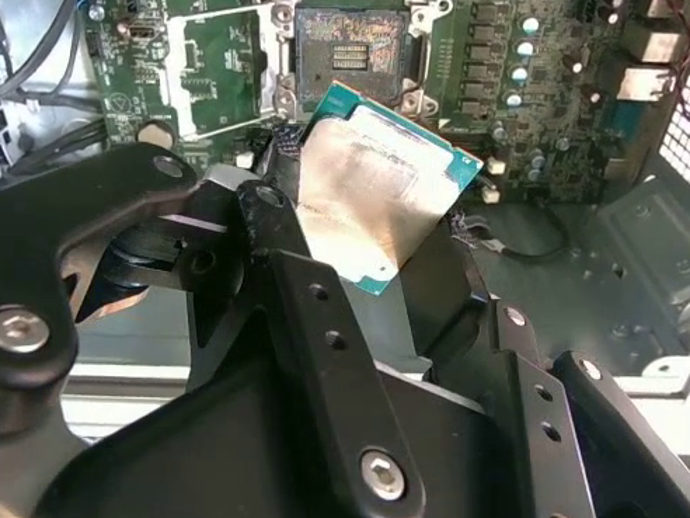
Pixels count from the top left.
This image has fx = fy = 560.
The range from the camera to point (431, 242) is 15.0 centimeters.
Of point (48, 291) and point (572, 171), the more distant from the viewpoint is point (572, 171).
In camera coordinates, point (302, 388) has a depth of 7.1 centimeters.
